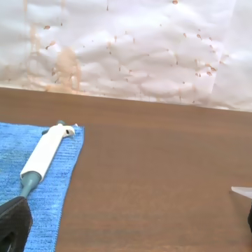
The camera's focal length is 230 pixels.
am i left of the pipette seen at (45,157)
Nope.
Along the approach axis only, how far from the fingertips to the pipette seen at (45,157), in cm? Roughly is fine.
20 centimeters.
